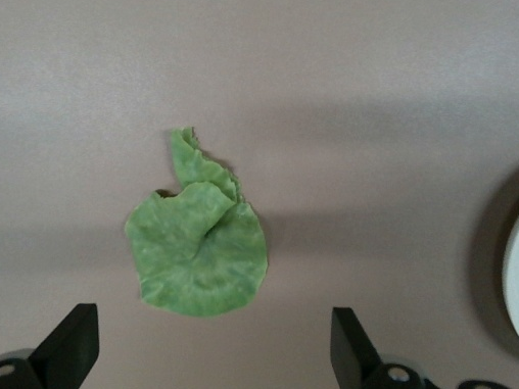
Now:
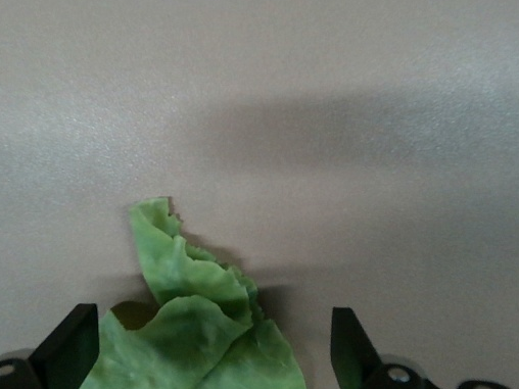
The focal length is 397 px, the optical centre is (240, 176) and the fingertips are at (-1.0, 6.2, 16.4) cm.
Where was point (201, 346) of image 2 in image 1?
[207, 212]
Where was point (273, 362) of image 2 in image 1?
[247, 227]
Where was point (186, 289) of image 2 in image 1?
[200, 179]
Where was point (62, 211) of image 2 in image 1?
[126, 132]
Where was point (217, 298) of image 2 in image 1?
[218, 185]
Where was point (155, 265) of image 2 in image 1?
[182, 166]
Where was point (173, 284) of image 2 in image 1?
[192, 177]
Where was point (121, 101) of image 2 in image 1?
[167, 67]
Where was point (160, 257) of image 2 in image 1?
[186, 161]
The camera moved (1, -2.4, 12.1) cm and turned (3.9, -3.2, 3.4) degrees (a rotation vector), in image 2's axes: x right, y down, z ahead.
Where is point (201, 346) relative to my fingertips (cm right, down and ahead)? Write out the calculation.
In image 1: (207, 212)
Lens distortion: small
With the camera's turn undone = (207, 212) rotated by (-3.9, 3.2, -3.4) degrees = (232, 241)
Disparity in y = 241 - 346 = -105 px
Pixels from centre = 241 - 176 = 65 px
Depth = (focal length * move down - pixels from centre * move ahead) / disparity = (397 * (-2.4) - 65 * 12.1) / (-105) = (-952.8 - 786.5) / (-105) = -1739.3 / (-105) = 16.6 cm
Right of the camera = (x - centre x) * depth / focal length = (201 - 240) * 16.6 / 397 = -1.6 cm
Down from the camera = (y - centre y) * depth / focal length = (346 - 176) * 16.6 / 397 = 7.1 cm
From the fingertips = (right, down, depth) - fingertips = (-1.6, 7.1, 16.6) - (-1.0, 6.2, 16.4) = (-0.6, 0.9, 0.2) cm
Between the fingers? yes
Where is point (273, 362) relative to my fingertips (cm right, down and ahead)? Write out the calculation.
In image 1: (247, 227)
Lens distortion: small
With the camera's turn undone = (247, 227) rotated by (-3.9, 3.2, -3.4) degrees = (273, 254)
Disparity in y = 254 - 362 = -108 px
Pixels from centre = 254 - 176 = 78 px
Depth = (focal length * move down - pixels from centre * move ahead) / disparity = (397 * (-2.4) - 78 * 12.1) / (-108) = (-952.8 - 943.8) / (-108) = -1896.6 / (-108) = 17.6 cm
Right of the camera = (x - centre x) * depth / focal length = (273 - 240) * 17.6 / 397 = 1.5 cm
Down from the camera = (y - centre y) * depth / focal length = (362 - 176) * 17.6 / 397 = 8.2 cm
From the fingertips = (right, down, depth) - fingertips = (1.5, 8.2, 17.6) - (-1.0, 6.2, 16.4) = (2.5, 2.0, 1.2) cm
Between the fingers? no
